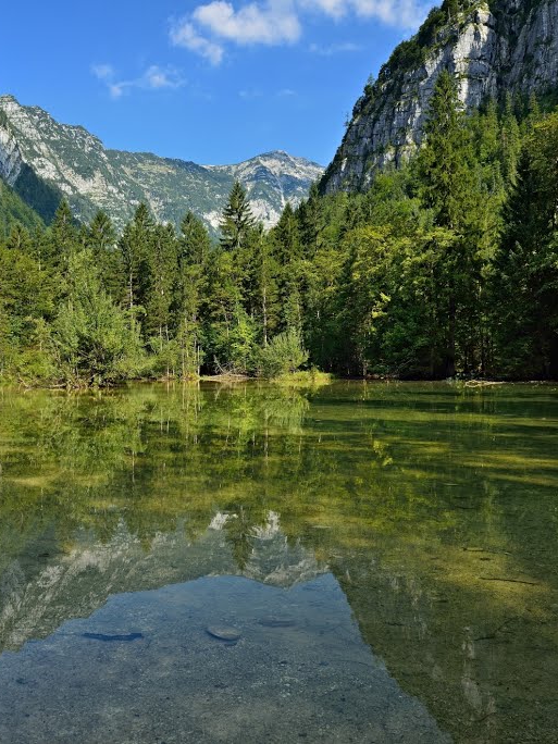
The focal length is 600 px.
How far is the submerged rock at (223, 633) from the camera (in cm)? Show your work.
Edge pixels: (204, 629), (241, 638)
True size ≈ 24.8 cm
Apparent size = √((241 - 204)² + (638 - 629)²) = 38 px
Depth = focal length · true size / apparent size = 600 · 24.8 / 38 = 391.6 cm
